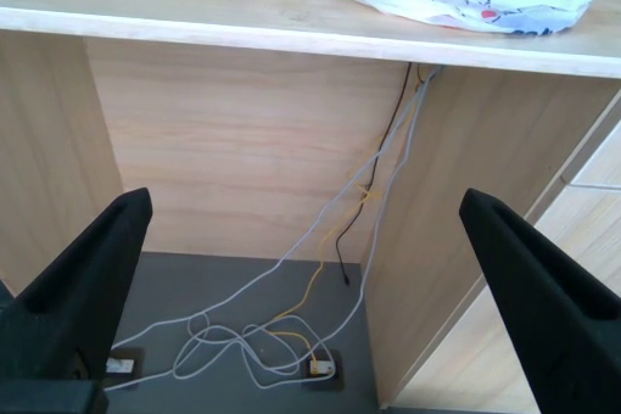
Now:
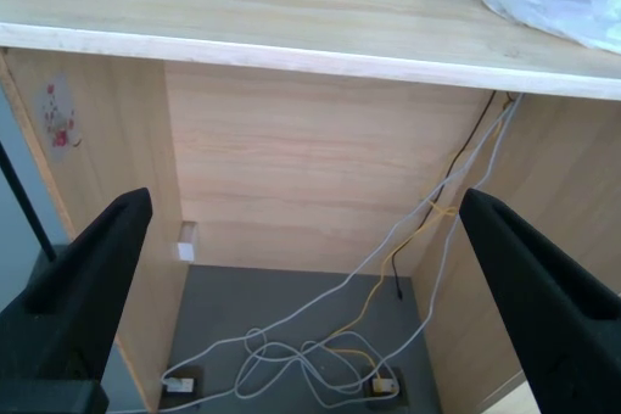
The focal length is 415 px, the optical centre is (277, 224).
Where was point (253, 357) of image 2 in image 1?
[194, 339]
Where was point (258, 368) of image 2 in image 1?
[198, 350]
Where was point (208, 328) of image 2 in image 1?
[152, 311]
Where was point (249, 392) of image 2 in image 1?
[186, 373]
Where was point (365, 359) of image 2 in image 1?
[303, 342]
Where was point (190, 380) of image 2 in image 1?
[130, 361]
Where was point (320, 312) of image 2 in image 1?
[265, 297]
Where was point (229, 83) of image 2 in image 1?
[150, 69]
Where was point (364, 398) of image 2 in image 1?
[300, 379]
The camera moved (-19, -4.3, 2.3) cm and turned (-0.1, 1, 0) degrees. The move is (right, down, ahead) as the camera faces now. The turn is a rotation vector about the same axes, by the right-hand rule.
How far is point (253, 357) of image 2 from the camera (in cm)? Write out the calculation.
Match in image 1: (194, 339)
Lens distortion: small
Corrected for the turn = (194, 339) rotated by (0.1, -1, 0) degrees = (186, 339)
Parallax in x = 186 - 253 = -67 px
Pixels from centre = 186 - 277 = -91 px
Depth = (focal length * move right - pixels from centre * move ahead) / parallax = (415 * (-19) - (-91) * 2.3) / (-67) = (-7885 - (-209.3)) / (-67) = -7675.7 / (-67) = 114.6 cm
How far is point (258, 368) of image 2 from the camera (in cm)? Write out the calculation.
Match in image 1: (198, 350)
Lens distortion: small
Corrected for the turn = (198, 350) rotated by (0.1, -1, 0) degrees = (191, 350)
Parallax in x = 191 - 258 = -67 px
Pixels from centre = 191 - 277 = -86 px
Depth = (focal length * move right - pixels from centre * move ahead) / parallax = (415 * (-19) - (-86) * 2.3) / (-67) = (-7885 - (-197.8)) / (-67) = -7687.2 / (-67) = 114.7 cm
